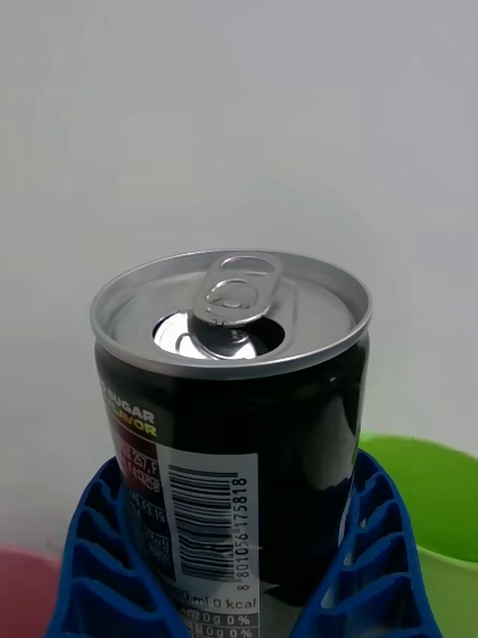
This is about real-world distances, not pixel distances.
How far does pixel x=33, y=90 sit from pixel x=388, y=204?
27.6 centimetres.
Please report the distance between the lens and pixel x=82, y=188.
24.6 centimetres.
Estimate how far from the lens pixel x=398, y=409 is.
46.3 centimetres.
